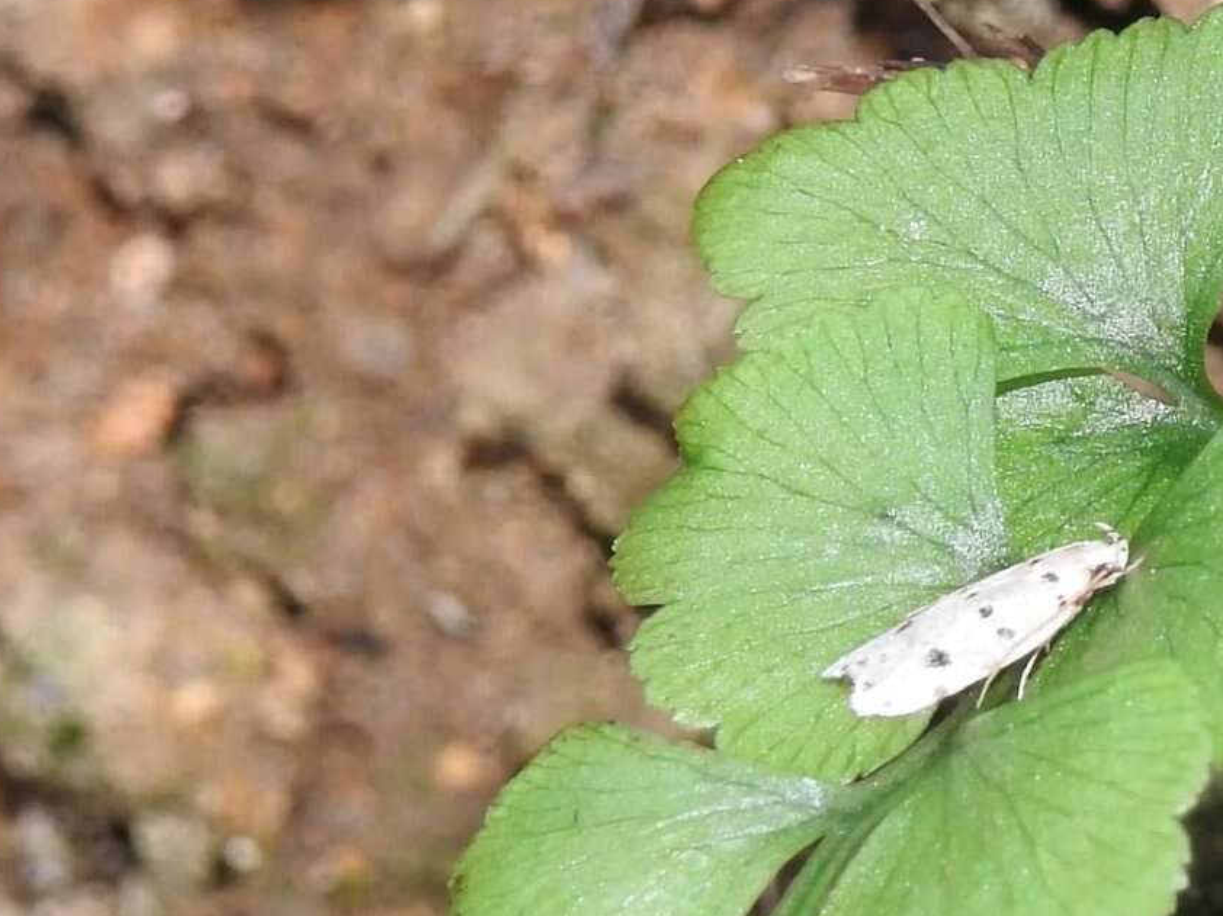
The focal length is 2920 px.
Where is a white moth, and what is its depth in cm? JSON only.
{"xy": [978, 626], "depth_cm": 9.8}
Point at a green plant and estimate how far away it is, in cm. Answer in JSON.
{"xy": [959, 462], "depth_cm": 10.0}
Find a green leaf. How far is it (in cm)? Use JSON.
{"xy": [1045, 187], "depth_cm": 10.1}
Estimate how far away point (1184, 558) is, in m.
0.095
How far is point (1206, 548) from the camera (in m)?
0.095
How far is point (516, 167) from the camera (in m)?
0.154
